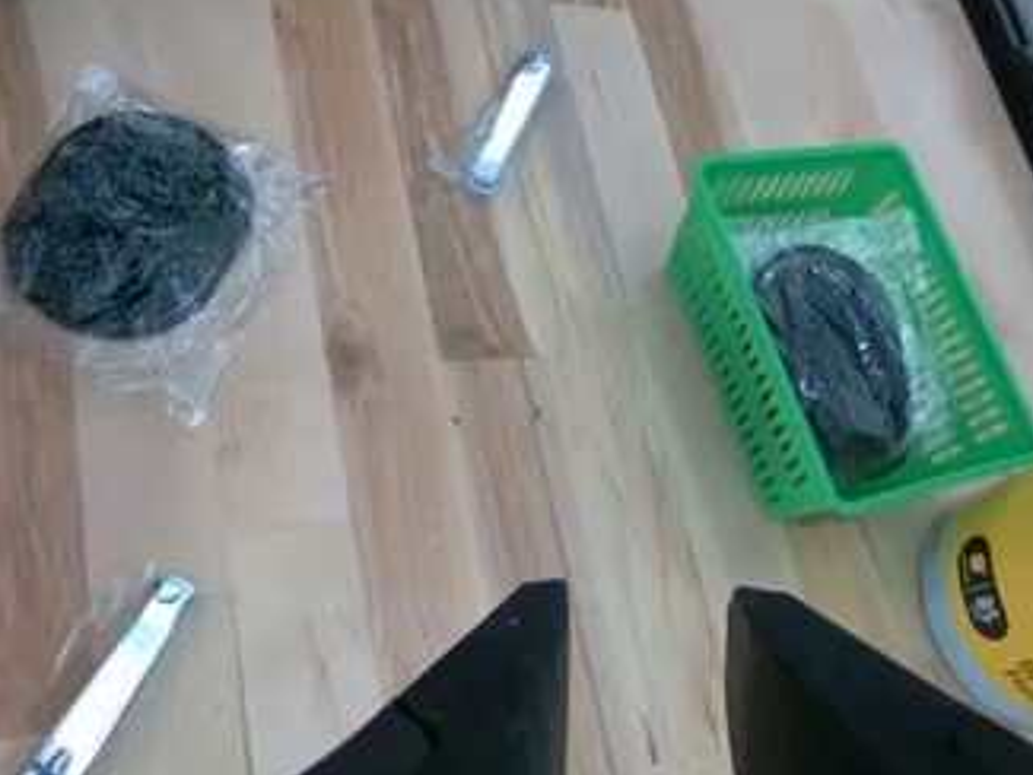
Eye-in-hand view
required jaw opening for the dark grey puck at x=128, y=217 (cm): 7.4
